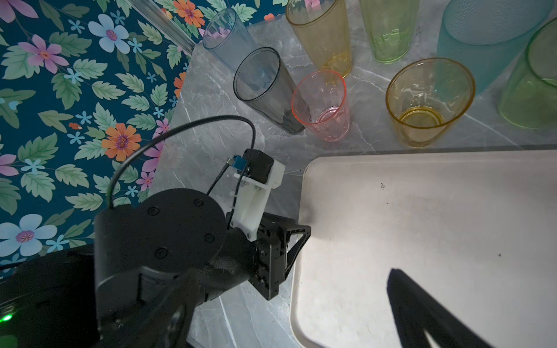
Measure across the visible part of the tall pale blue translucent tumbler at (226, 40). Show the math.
Real size ~ 7.4 cm
Edges: (214, 55), (242, 24)
Size in the image = sqrt((242 - 214)**2 + (55 - 24)**2) = 42 px
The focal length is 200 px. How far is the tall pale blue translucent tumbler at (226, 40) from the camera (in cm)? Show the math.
Depth = focal length * real size / size in the image = 200 * 7.4 / 42 = 35.2 cm
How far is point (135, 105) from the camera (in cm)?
60.4
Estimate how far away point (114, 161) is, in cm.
56.9
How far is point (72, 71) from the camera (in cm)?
48.8
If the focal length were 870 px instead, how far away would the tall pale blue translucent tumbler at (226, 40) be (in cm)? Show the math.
Depth = focal length * real size / size in the image = 870 * 7.4 / 42 = 153.3 cm
